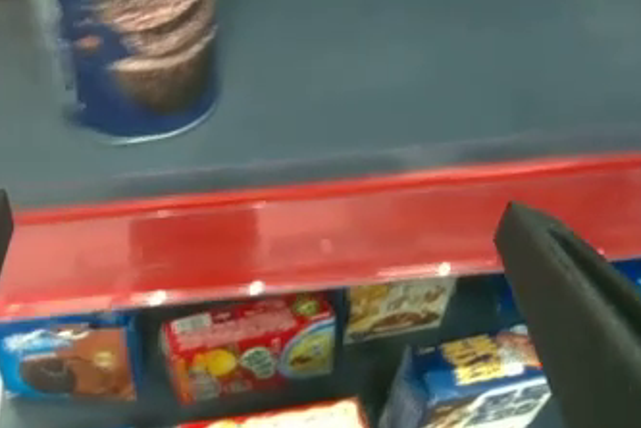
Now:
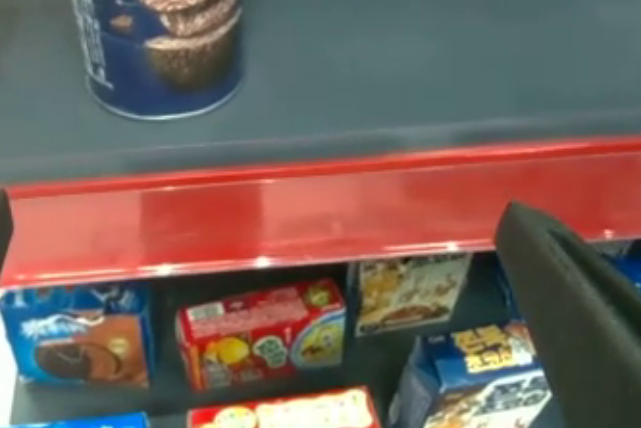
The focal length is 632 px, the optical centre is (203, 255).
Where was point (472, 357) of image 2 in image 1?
[462, 369]
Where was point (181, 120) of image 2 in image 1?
[156, 142]
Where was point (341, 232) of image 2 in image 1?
[331, 258]
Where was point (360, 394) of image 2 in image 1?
[351, 405]
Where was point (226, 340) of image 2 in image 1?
[213, 351]
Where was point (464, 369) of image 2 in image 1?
[454, 381]
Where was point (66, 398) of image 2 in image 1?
[52, 412]
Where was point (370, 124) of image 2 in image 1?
[355, 144]
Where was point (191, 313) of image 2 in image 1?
[176, 325]
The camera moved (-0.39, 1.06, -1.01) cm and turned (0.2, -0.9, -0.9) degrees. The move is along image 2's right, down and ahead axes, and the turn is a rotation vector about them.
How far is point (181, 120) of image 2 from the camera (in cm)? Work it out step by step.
Same point in image 1: (156, 142)
Lens distortion: small
With the camera's turn undone = (156, 142) rotated by (-0.2, 0.9, 0.9) degrees = (168, 144)
Parallax in y = 144 − 120 = 24 px
Pixels from centre = 144 − 255 = -111 px
Depth = (focal length × move down − pixels from centre × move ahead) ÷ parallax = (632 × 1.06 − (-111) × (-1.01)) ÷ 24 = (669.92 − 112.11) ÷ 24 = 557.81 ÷ 24 = 23.2 cm
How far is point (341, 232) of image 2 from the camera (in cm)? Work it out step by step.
Same point in image 1: (331, 258)
Lens distortion: small
With the camera's turn undone = (331, 258) rotated by (-0.2, 0.9, 0.9) degrees = (341, 262)
Parallax in y = 262 − 232 = 30 px
Pixels from centre = 262 − 255 = 7 px
Depth = (focal length × move down − pixels from centre × move ahead) ÷ parallax = (632 × 1.06 − 7 × (-1.01)) ÷ 30 = (669.92 − (-7.07)) ÷ 30 = 676.99 ÷ 30 = 22.6 cm
